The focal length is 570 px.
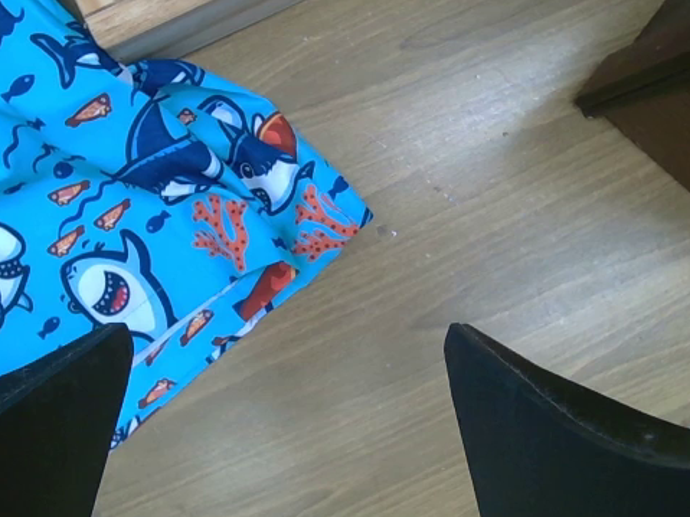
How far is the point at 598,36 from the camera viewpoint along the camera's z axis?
0.33 meters

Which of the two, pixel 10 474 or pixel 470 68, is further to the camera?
pixel 470 68

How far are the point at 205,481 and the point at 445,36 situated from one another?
286 mm

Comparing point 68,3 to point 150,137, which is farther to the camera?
point 68,3

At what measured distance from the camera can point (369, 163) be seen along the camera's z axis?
0.32m

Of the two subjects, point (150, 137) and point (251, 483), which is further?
point (251, 483)

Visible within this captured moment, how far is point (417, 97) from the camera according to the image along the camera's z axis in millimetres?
320

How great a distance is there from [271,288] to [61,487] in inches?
7.81

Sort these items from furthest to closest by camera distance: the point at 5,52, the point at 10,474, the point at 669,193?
the point at 669,193 → the point at 5,52 → the point at 10,474

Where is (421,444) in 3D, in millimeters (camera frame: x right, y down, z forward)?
(44, 107, 327)

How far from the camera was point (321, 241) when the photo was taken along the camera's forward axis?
0.30 m

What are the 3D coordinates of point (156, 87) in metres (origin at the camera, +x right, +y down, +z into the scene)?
(-0.096, -0.087, 0.281)

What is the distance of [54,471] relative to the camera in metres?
0.10

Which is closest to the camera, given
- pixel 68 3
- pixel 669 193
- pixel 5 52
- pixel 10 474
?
pixel 10 474

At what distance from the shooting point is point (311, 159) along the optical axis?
29.8 cm

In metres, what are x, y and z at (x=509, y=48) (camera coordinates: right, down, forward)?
(0.092, -0.119, 0.325)

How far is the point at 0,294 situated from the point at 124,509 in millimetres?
139

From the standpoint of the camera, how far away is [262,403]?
31.7 centimetres

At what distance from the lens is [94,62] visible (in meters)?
0.24

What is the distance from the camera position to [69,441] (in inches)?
4.33

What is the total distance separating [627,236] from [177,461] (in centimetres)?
28.9

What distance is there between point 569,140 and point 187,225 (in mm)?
221

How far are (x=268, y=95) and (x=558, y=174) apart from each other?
17.1 centimetres
